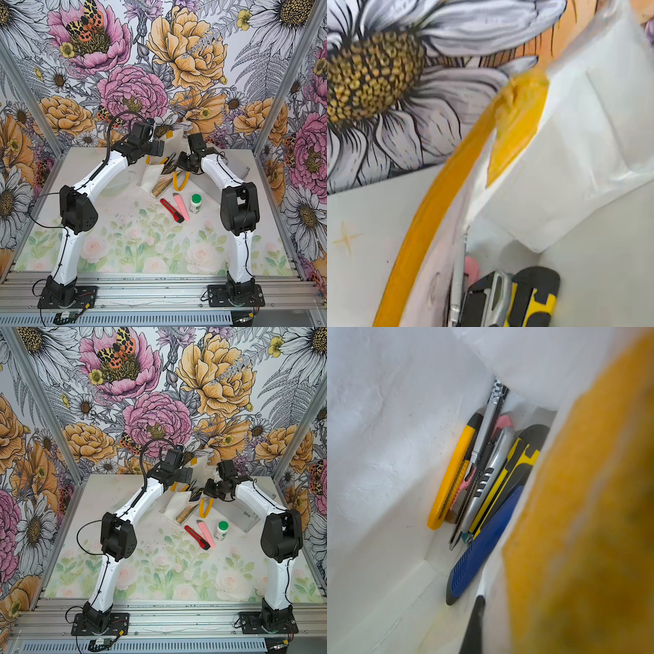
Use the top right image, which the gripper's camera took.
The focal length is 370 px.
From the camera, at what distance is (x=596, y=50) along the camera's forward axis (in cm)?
18.6

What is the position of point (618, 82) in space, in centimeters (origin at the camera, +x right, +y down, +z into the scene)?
(5.7, -3.4, 19.8)

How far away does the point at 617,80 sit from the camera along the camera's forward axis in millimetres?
197

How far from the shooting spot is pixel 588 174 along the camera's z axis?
24.6cm

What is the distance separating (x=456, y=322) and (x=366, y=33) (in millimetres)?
234

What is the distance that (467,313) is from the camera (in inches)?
12.90

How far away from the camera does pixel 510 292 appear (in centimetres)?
34.4

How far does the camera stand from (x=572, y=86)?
195 millimetres

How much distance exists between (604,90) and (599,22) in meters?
0.029

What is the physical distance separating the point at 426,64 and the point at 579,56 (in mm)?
153

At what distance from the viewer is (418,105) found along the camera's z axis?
332mm

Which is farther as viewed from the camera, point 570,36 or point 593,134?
point 570,36

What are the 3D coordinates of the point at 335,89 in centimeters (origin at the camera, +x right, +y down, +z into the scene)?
(-12.0, -5.4, 27.5)

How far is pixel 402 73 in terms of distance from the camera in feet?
0.972

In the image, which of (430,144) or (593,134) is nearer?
(593,134)

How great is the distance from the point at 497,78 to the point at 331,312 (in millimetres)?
249

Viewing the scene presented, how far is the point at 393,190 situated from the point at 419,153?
4.7cm

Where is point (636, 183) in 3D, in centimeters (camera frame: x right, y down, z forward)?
(8.3, 1.3, 24.7)

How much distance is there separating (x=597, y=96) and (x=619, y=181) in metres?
0.062

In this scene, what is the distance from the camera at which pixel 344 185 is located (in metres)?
0.376
